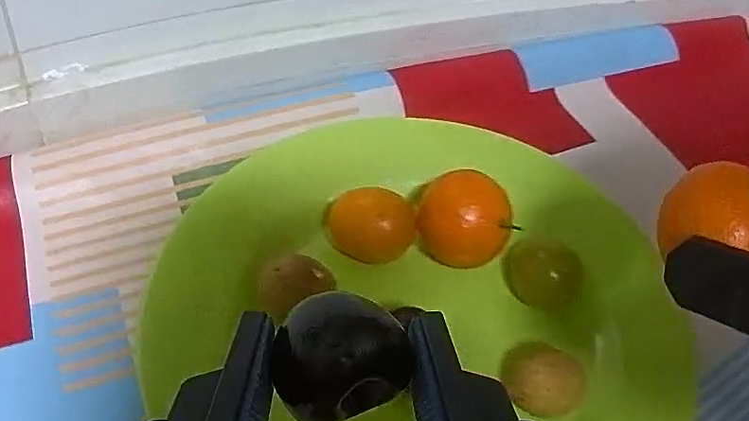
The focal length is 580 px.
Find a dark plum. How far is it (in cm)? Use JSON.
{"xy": [343, 362], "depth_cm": 10.3}
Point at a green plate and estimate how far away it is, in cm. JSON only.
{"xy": [632, 390], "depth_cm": 19.3}
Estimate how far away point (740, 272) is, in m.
0.106
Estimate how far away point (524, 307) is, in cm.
22.8
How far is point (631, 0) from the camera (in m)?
0.362
